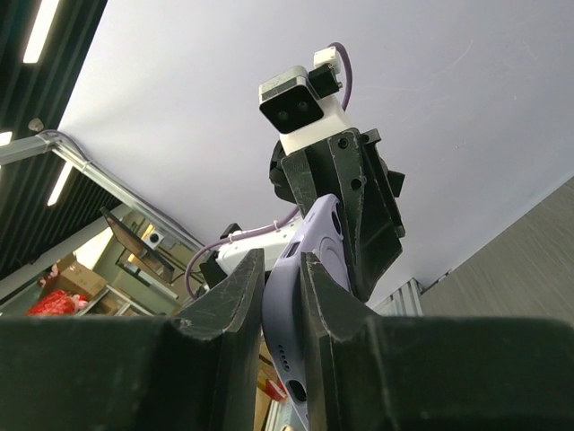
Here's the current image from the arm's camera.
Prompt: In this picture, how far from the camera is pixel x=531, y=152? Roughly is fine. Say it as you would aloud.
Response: seventy centimetres

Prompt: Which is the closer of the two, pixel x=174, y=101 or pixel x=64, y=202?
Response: pixel x=174, y=101

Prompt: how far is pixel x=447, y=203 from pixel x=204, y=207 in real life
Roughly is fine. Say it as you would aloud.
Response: fifty-seven centimetres

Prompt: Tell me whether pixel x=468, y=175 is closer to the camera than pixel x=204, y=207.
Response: yes

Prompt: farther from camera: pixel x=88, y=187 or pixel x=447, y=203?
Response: pixel x=88, y=187

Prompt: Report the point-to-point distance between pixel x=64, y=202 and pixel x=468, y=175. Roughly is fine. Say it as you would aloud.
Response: four hundred eight centimetres

